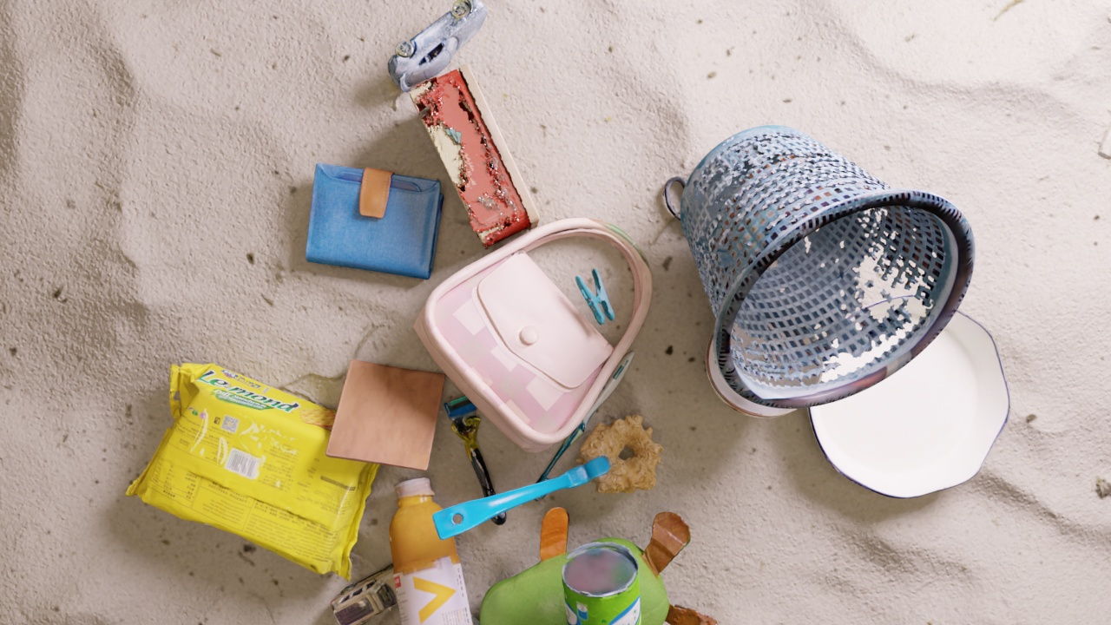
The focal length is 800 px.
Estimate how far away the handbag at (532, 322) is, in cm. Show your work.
Endpoints: (468, 399), (628, 238)
True span: about 23.2 cm
Span in the image = sqrt((628 - 468)^2 + (399 - 238)^2) = 227 px
Distance = focal length * true span / span in the image = 800 * 23.2 / 227 = 81.8 cm
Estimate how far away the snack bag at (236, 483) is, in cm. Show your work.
Endpoints: (128, 486), (351, 573)
True span: about 24.4 cm
Span in the image = sqrt((351 - 128)^2 + (573 - 486)^2) = 239 px
Distance = focal length * true span / span in the image = 800 * 24.4 / 239 = 81.7 cm
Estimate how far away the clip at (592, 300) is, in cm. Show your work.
Endpoints: (592, 269), (613, 320)
True span: about 5.5 cm
Span in the image = sqrt((613 - 592)^2 + (320 - 269)^2) = 55 px
Distance = focal length * true span / span in the image = 800 * 5.5 / 55 = 80.0 cm
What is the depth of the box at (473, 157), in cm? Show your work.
Endpoints: (437, 75), (512, 234)
True span: about 17.5 cm
Span in the image = sqrt((512 - 437)^2 + (234 - 75)^2) = 176 px
Distance = focal length * true span / span in the image = 800 * 17.5 / 176 = 79.5 cm
